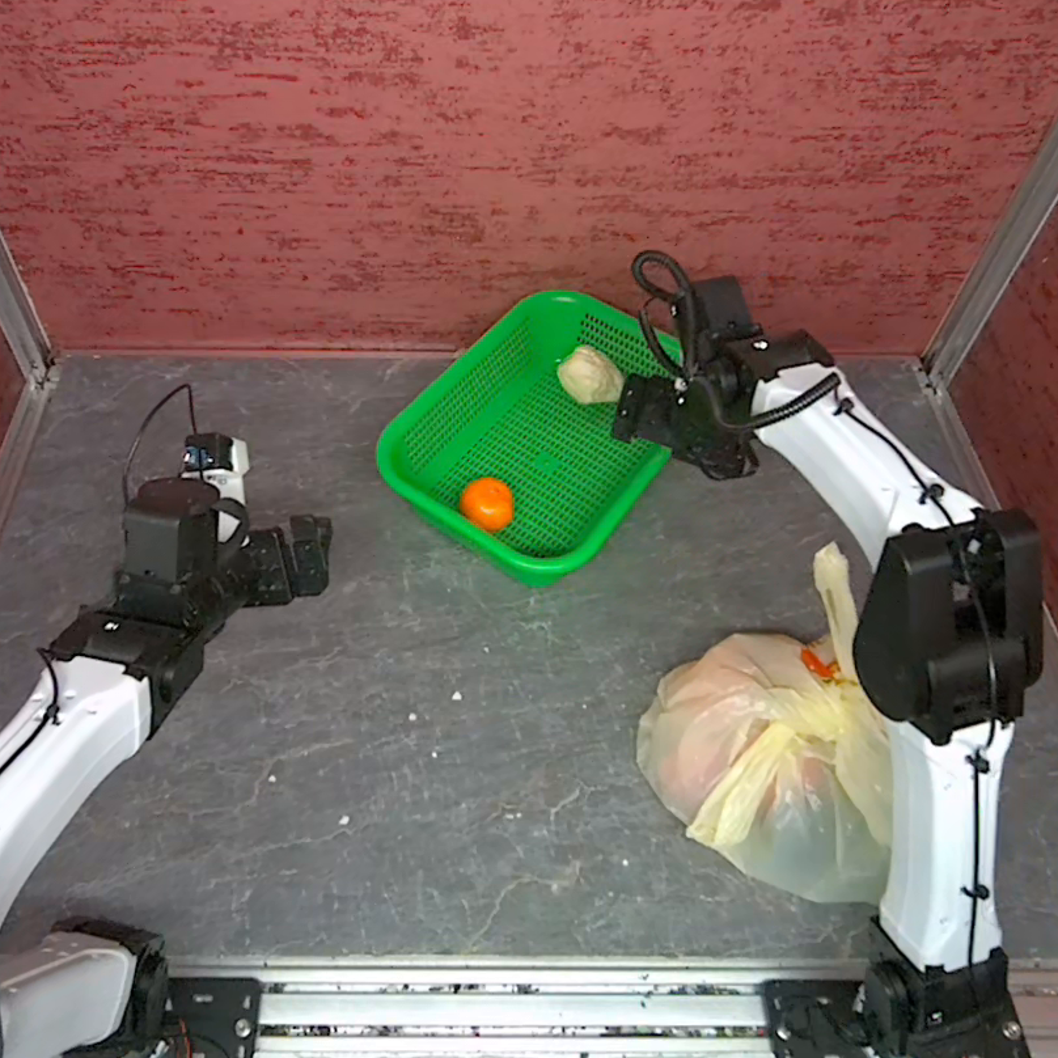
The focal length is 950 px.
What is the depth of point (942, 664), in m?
0.572
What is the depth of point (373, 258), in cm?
115.1
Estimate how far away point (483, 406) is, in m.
1.155
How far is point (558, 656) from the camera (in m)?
0.973
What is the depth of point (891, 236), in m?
1.129
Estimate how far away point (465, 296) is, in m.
1.201
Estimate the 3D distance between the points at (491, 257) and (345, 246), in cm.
17.7
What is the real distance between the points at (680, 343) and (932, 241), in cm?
51.1
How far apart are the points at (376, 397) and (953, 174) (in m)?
0.718
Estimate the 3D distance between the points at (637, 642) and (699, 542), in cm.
15.7
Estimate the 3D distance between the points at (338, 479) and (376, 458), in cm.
11.1
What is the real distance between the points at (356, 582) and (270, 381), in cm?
32.8
